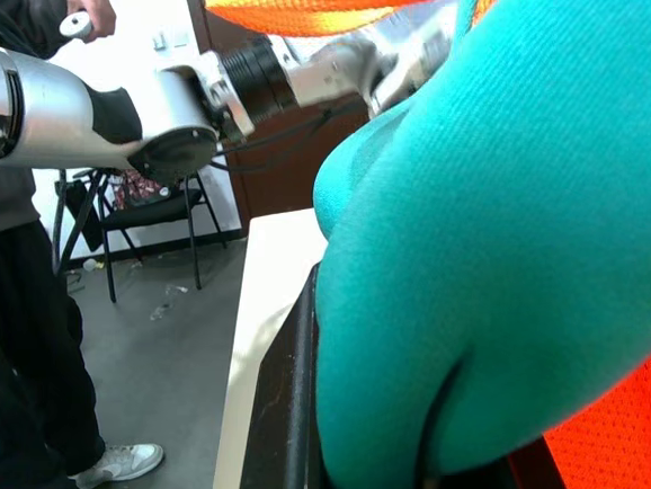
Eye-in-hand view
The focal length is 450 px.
The picture puts the surface at [274, 63] at a depth of 0.32 metres.
The picture puts the surface at [211, 83] at a depth of 0.32 metres.
The picture puts the surface at [7, 328] at a depth of 0.90 metres.
The picture puts the surface at [386, 485] at a depth of 0.06 metres.
The picture puts the surface at [279, 375] at a depth of 0.07 metres.
The picture puts the surface at [259, 418] at a depth of 0.06 metres.
The camera is separated from the surface at [305, 340] by 0.07 metres.
Measured in 3D, the distance from the surface at [7, 328] to the surface at [305, 340] is 1.06 metres.
